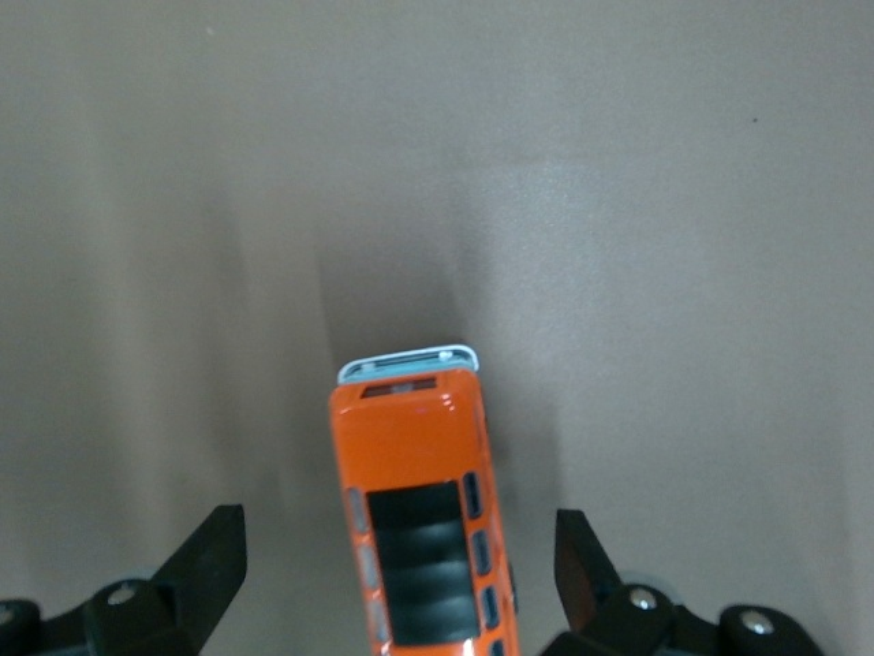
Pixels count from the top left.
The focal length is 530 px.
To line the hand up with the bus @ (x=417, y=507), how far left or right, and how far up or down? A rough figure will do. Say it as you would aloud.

Right: zero centimetres, up: one centimetre.

